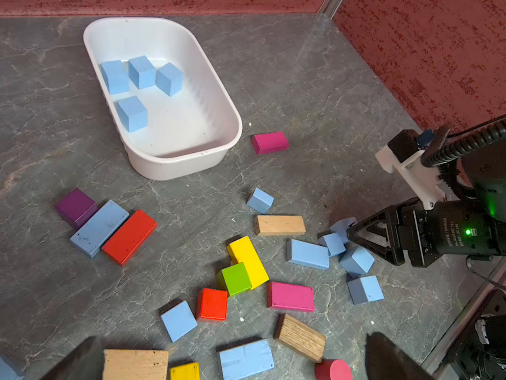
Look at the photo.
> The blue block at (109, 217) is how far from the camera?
about 31.3 centimeters
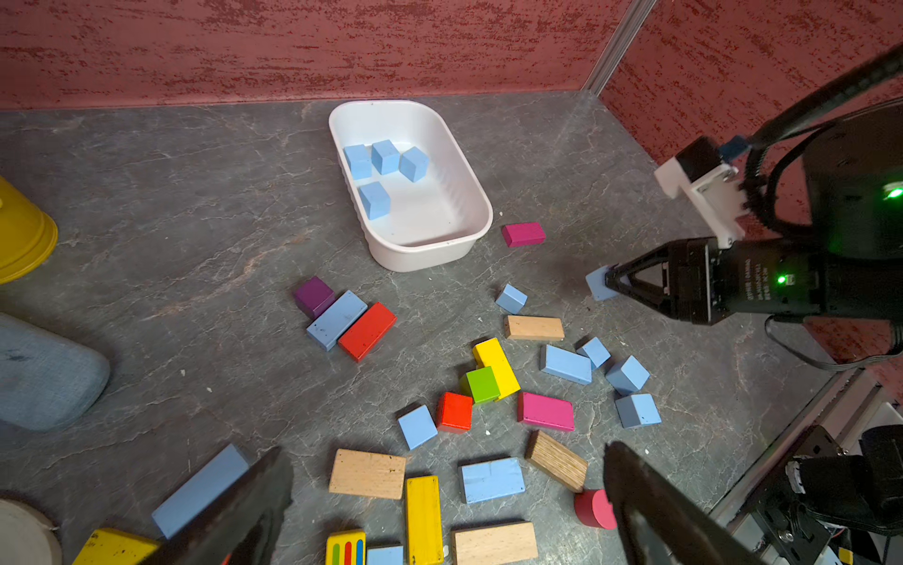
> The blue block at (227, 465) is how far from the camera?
about 25.7 centimeters
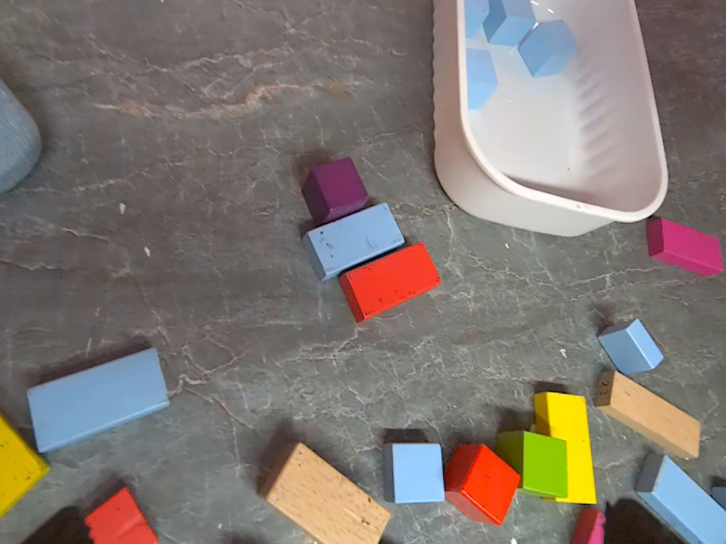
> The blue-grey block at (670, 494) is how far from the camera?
about 34.0 centimeters
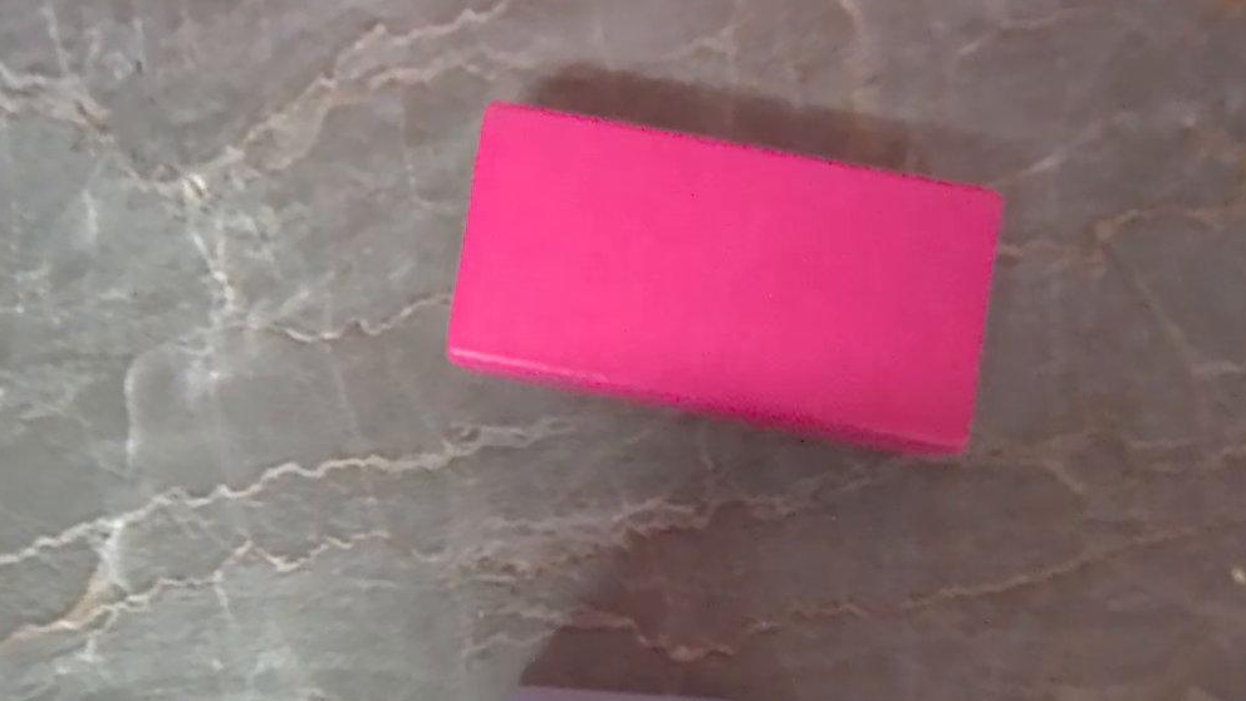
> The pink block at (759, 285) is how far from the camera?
about 9.7 centimeters
